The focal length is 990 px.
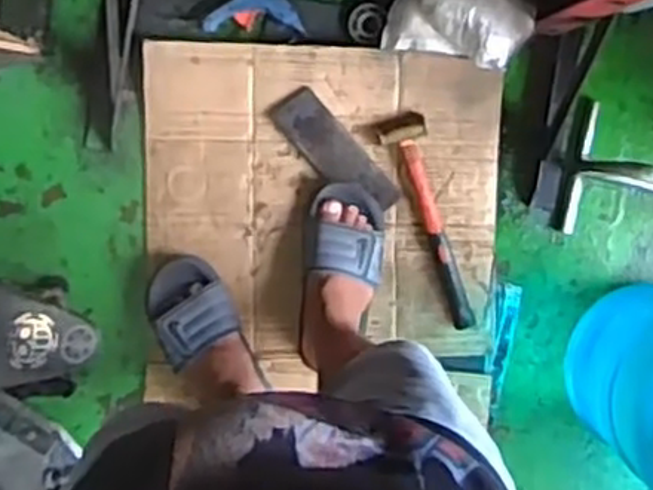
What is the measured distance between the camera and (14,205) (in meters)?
1.444

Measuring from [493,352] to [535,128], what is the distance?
34.1 cm

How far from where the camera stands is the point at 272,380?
147.8 cm

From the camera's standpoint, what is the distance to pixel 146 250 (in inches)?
56.97

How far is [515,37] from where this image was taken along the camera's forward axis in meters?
1.322

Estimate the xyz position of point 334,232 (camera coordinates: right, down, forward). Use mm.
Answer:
(12, -18, 1398)

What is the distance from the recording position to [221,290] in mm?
1408

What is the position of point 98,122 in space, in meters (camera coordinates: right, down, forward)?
(-0.319, -0.173, 1.429)

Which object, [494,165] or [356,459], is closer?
[356,459]

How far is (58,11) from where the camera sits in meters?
1.424

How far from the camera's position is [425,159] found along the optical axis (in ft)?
4.704

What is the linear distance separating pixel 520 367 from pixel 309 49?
0.569 metres

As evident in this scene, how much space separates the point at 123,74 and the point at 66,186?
0.181m

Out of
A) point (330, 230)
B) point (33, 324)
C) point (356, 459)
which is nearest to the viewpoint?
point (356, 459)

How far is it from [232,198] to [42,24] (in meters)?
0.347

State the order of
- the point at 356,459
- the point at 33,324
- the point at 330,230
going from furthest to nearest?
the point at 330,230 → the point at 33,324 → the point at 356,459

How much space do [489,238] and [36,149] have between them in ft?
2.155

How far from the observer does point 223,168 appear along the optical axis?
1439 mm

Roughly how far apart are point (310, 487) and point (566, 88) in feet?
3.450

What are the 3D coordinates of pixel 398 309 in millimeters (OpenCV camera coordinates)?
(107, 96, 1468)

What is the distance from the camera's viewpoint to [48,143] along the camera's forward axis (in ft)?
4.698

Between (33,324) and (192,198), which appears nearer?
(33,324)
